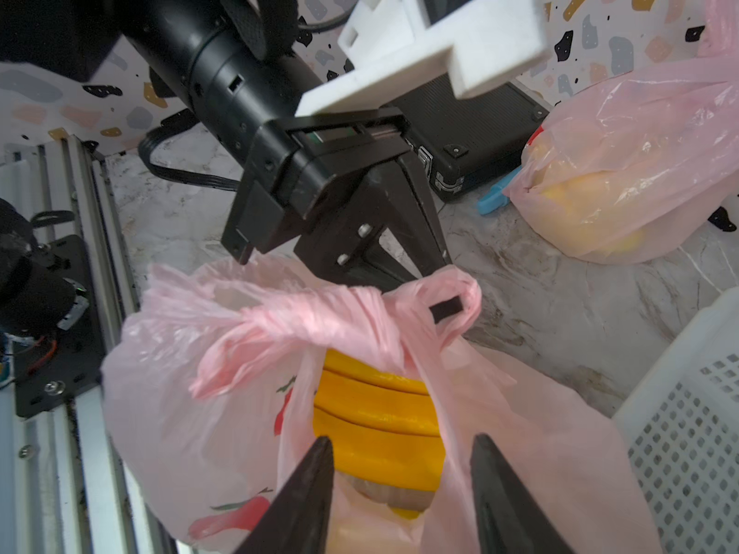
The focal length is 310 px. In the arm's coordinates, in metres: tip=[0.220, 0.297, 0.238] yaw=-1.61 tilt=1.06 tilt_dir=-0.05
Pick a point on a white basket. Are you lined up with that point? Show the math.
White basket: at (734, 422)
Where the gripper would land if lowered vertically: (398, 484)
Gap right in the image ≈ 0.331 m
Gap up in the image ≈ 0.052 m
Image right, in the arm's axes = (cos(yaw), sin(yaw)) = (cos(-1.61), sin(-1.61)) = (-0.039, -0.999)
Image up, in the arm's axes = (-sin(yaw), cos(yaw)) = (0.999, -0.039)
Move = gap right · image right + gap up · image up = 0.331 · (-0.039, -0.999) + 0.052 · (0.999, -0.039) = (0.039, -0.333) m
Goal = tip + move = (0.220, 0.297) + (0.039, -0.333) = (0.259, -0.036) m
Length of the move = √(0.039² + (-0.333)²) = 0.335 m
Lined up (within 0.02 m)? 0.335 ≥ 0.02, so no
